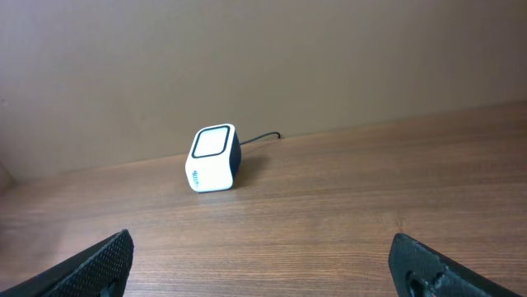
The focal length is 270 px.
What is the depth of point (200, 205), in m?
0.48
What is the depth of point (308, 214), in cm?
38.6
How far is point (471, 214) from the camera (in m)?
0.31
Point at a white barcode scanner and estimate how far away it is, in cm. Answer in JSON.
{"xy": [215, 155], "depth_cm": 49.2}
